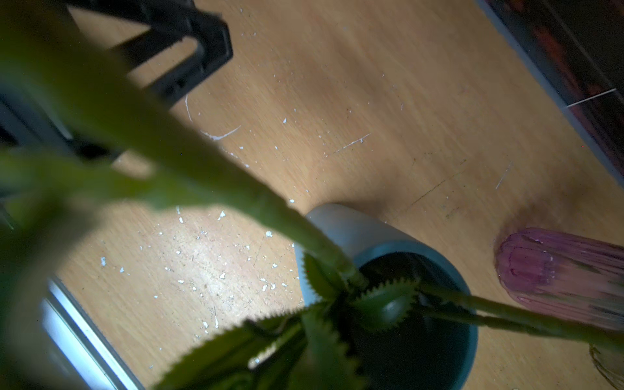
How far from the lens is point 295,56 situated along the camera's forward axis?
0.318 m

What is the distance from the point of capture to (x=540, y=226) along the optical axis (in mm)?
332

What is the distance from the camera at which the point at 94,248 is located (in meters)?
0.281

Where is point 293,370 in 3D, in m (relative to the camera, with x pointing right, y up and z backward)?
(-0.007, -0.049, -0.065)

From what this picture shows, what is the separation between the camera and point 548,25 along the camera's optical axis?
12.52 inches

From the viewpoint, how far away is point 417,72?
33.1 cm

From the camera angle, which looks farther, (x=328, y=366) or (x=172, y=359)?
(x=172, y=359)

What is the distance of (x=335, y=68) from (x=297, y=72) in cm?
5.6

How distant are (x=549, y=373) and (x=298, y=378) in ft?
1.561

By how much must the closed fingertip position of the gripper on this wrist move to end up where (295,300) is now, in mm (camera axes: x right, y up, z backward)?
(-28, -85, -201)

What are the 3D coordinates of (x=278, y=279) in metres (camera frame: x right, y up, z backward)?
(-0.051, -0.110, -0.297)

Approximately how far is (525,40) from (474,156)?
199mm

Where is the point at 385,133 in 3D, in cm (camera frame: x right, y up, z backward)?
(10.3, 8.2, -32.2)

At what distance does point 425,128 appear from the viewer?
1.073 ft

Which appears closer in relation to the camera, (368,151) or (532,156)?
(368,151)

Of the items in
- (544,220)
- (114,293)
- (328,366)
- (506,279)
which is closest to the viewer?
(328,366)

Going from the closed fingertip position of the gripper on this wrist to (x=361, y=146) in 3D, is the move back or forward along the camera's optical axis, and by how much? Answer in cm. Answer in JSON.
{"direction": "forward", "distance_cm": 22.2}

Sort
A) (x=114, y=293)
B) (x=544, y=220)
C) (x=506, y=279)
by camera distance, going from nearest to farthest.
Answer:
(x=114, y=293), (x=506, y=279), (x=544, y=220)

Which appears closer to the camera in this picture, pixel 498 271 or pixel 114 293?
pixel 114 293

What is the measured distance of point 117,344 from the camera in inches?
10.89

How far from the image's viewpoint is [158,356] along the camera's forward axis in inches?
11.01

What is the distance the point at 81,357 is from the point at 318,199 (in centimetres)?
35.0

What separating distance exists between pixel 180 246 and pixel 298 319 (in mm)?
269

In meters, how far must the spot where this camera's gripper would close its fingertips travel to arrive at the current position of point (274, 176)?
0.229

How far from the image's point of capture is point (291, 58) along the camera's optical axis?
1.040 ft

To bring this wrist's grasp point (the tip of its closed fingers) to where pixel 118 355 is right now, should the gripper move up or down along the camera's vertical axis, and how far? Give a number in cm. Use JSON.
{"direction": "down", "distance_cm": 14.1}

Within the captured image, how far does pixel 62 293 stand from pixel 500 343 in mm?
595
